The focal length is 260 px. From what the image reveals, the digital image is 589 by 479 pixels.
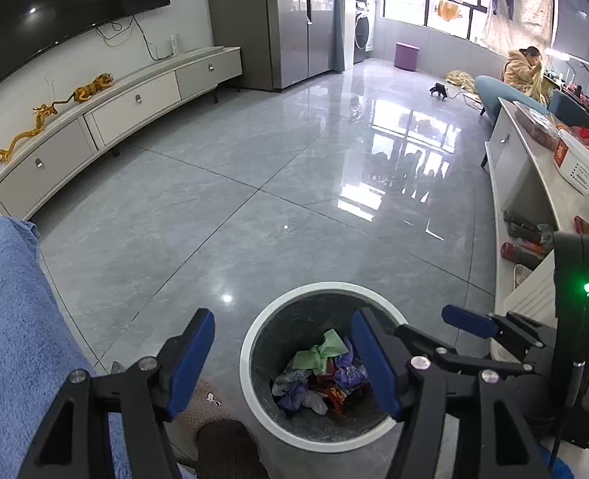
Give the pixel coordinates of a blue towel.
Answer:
(1,339)

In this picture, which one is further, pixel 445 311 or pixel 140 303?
pixel 140 303

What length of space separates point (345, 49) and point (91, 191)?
7.921 ft

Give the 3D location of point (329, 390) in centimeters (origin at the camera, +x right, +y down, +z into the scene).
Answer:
(6.6, 27.2, 40.8)

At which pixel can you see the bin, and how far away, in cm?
[248, 365], 30.5 cm

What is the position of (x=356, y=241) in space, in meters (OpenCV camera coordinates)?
(0.191, 0.006, 0.779)

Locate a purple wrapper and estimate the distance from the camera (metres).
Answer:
(349, 371), 0.406 metres

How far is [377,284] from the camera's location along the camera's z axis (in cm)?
68.2

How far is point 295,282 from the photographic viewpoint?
688 millimetres

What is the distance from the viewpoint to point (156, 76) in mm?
1082

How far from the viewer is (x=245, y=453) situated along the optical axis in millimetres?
303

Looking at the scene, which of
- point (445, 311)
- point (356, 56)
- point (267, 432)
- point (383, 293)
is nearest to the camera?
point (445, 311)

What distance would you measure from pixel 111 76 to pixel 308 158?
1.207m

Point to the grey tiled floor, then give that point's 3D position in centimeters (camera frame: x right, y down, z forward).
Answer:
[288,179], at (-2.3, -22.9, 97.6)

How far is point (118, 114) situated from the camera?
3.294 feet

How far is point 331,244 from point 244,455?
0.604 metres

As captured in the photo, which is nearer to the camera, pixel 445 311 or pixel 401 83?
pixel 445 311

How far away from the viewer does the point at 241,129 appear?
1.276 meters

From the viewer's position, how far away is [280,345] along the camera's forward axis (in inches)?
16.75

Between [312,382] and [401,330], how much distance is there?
344 millimetres

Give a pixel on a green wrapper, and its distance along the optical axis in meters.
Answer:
[321, 350], 0.429 meters

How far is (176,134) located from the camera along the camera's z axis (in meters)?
1.292
